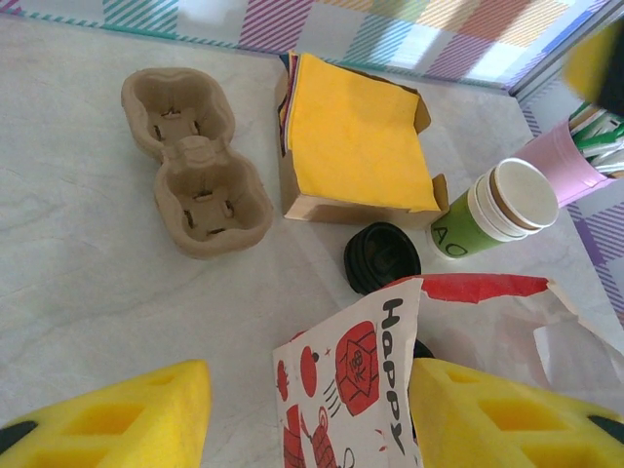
Q: Check whether the brown cup carrier at (213,204) lies right of the TCP. Return JSON.
A: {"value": false}
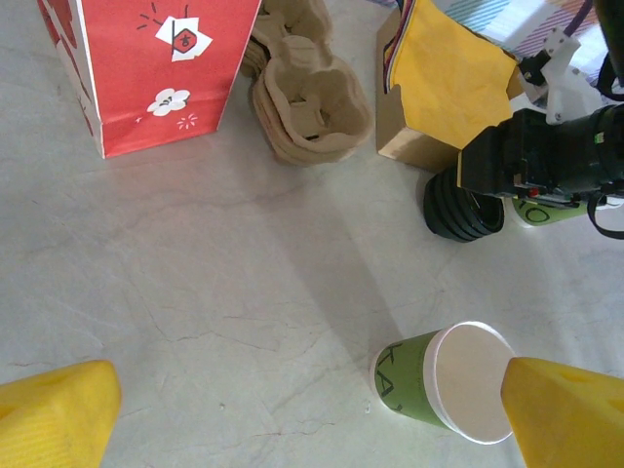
Q: Check whether the bag at (152,65) lies right of the TCP. Return JSON.
A: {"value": false}
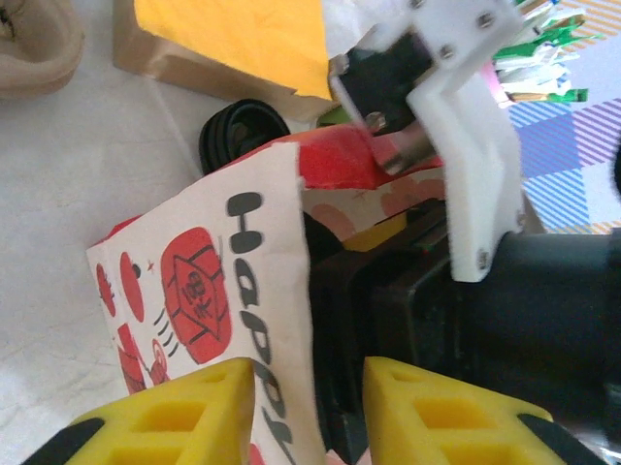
Q: Check whether the brown cup carrier at (42,34) lies right of the TCP. Return JSON.
A: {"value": false}
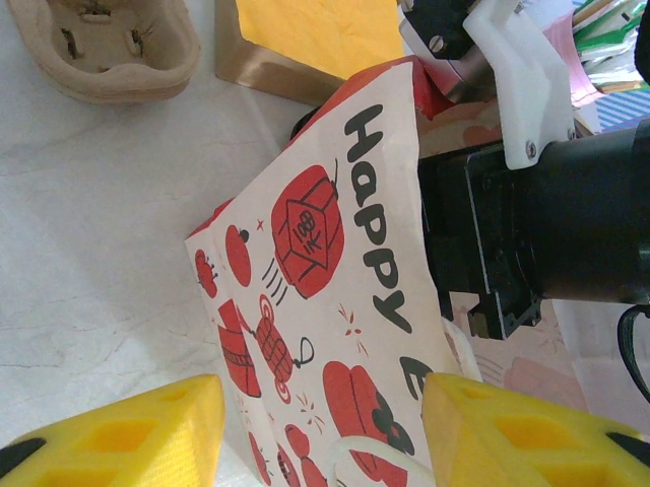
Q: Check whether the brown cup carrier at (107,51) lies right of the TCP. Return JSON.
A: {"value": false}
